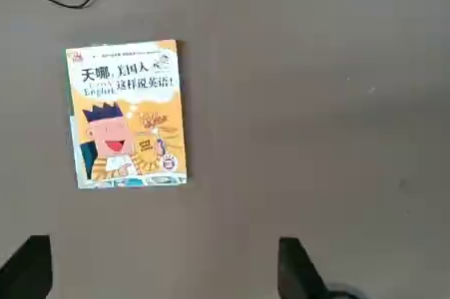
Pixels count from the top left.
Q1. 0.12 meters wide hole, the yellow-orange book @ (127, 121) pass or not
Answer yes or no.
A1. no

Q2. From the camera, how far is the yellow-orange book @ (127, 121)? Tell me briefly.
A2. Along the camera's viewing axis, the yellow-orange book @ (127, 121) is 0.638 meters out.

